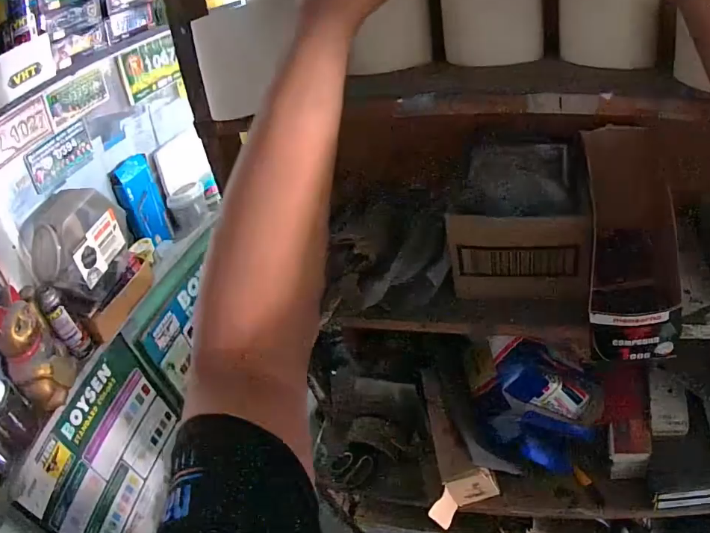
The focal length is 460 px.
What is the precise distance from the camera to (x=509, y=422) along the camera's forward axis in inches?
20.14

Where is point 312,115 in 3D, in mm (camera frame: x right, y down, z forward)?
(-29, -90, 269)

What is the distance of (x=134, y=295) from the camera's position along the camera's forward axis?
1.044 metres

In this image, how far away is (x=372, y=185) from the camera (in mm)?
556

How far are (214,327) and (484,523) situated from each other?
555 mm

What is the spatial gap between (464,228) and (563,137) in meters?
0.153

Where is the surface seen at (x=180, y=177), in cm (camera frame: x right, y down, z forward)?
(-52.7, -25.2, 127.1)

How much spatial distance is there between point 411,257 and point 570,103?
233 mm

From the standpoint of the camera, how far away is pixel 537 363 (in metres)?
0.520

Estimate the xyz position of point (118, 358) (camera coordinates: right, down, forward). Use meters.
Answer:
(-0.633, 0.228, 1.067)

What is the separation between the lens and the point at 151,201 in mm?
1169

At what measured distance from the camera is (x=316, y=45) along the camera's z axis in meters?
0.255

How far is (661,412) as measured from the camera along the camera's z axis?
1.531 ft

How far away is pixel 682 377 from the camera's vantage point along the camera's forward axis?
0.474 metres

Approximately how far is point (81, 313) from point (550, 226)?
95.5 cm

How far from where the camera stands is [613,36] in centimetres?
31.3

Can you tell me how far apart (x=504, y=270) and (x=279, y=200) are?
0.277 metres
